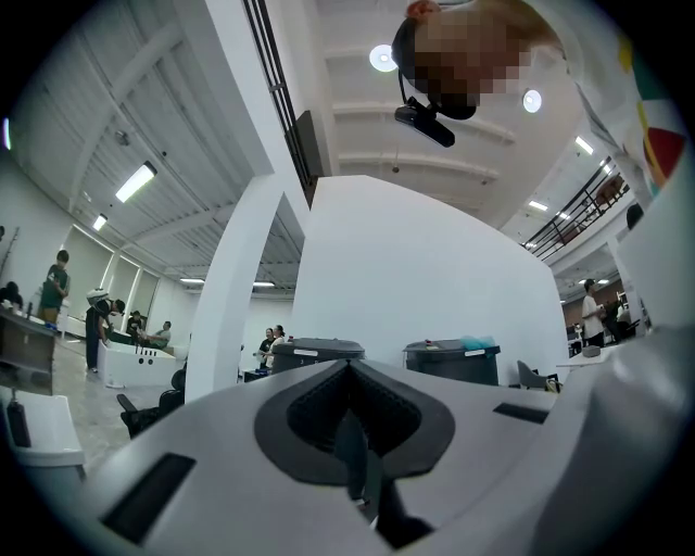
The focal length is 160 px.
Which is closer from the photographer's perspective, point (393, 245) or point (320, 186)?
point (393, 245)

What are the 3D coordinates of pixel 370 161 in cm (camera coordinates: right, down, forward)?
(76.6, -384.6, 455.5)

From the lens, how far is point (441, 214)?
2157mm

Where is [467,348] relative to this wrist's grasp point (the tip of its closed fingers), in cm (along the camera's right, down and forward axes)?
(66.2, 32.0, 64.6)

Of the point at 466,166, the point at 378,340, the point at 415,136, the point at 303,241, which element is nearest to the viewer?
the point at 378,340

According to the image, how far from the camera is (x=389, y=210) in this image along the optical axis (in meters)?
2.211

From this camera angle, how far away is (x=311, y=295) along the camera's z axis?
1.816 m

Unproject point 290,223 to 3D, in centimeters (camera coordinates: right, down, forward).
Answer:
(-67.5, -69.4, 184.8)

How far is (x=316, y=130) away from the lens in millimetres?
2719

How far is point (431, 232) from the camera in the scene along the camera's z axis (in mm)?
2041

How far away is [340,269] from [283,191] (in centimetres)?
103.4

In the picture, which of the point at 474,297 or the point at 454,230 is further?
the point at 454,230

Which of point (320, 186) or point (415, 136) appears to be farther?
point (415, 136)

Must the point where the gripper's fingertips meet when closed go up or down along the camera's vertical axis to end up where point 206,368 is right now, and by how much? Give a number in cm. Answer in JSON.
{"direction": "down", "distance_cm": 41.5}

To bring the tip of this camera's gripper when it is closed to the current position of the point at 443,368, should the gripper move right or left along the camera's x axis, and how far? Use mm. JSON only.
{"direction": "right", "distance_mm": 514}

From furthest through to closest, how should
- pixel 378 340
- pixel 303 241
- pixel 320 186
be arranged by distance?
pixel 320 186 > pixel 303 241 > pixel 378 340

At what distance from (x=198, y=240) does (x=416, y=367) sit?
385.3cm

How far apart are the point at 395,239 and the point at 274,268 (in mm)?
2658

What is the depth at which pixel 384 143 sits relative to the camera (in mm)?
4088

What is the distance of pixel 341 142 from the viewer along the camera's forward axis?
4127mm

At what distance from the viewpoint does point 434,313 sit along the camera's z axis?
1.672m

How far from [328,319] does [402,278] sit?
37.46 inches

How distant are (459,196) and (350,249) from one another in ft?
21.336

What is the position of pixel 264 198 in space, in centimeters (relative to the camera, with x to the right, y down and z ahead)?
(-63.4, -63.8, 110.8)

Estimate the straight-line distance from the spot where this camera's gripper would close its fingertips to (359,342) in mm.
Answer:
1614

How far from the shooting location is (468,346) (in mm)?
758

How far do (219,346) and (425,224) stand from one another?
2518 millimetres
